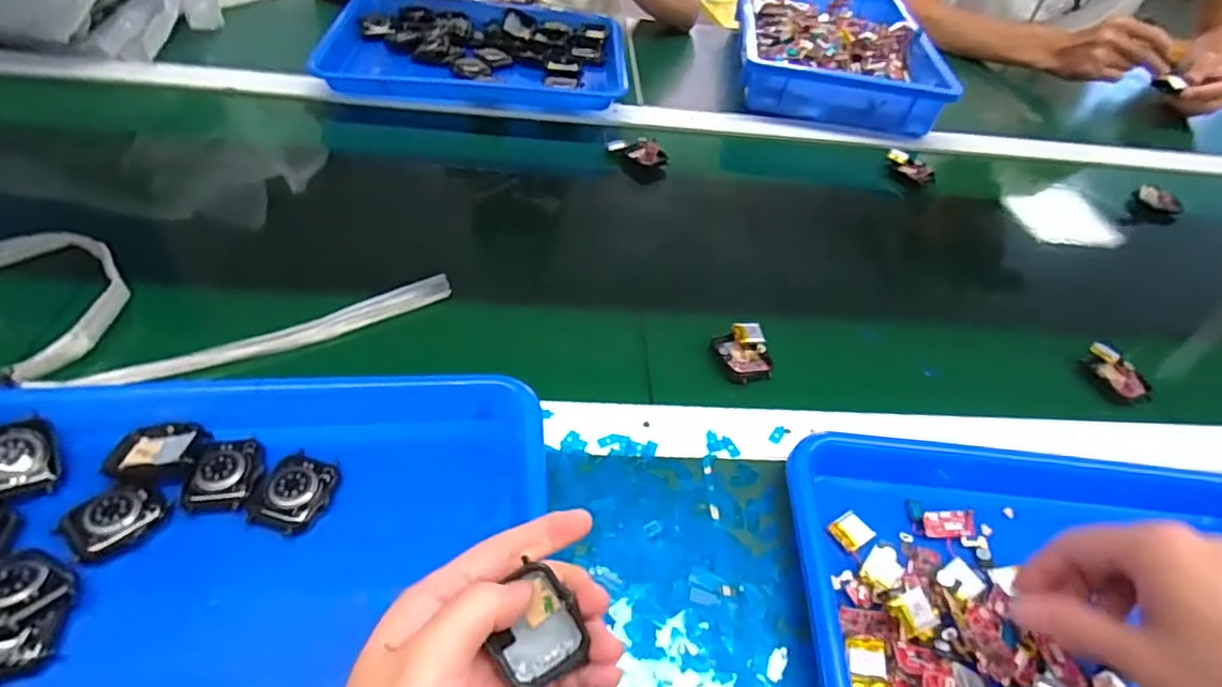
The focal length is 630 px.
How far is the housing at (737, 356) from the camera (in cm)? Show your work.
Opposite edges: (734, 323), (751, 382)
Real size ≈ 4.6 cm
Apparent size = √((751 − 734)² + (382 − 323)²) = 61 px
Depth = focal length × real size ÷ apparent size = 630 × 4.6 ÷ 61 = 47.5 cm
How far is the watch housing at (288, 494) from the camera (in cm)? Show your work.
Opposite edges: (304, 454), (276, 530)
Real size ≈ 4.6 cm
Apparent size = √((304 − 276)² + (530 − 454)²) = 81 px
Depth = focal length × real size ÷ apparent size = 630 × 4.6 ÷ 81 = 35.8 cm
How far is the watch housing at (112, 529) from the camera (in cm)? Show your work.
Opposite edges: (69, 547), (162, 495)
Real size ≈ 5.6 cm
Apparent size = √((162 − 69)² + (547 − 495)²) = 107 px
Depth = focal length × real size ÷ apparent size = 630 × 5.6 ÷ 107 = 33.0 cm
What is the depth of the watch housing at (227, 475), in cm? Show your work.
Opposite edges: (189, 475), (260, 475)
Real size ≈ 4.1 cm
Apparent size = 260 − 189 = 71 px
Depth = focal length × real size ÷ apparent size = 630 × 4.1 ÷ 71 = 36.4 cm
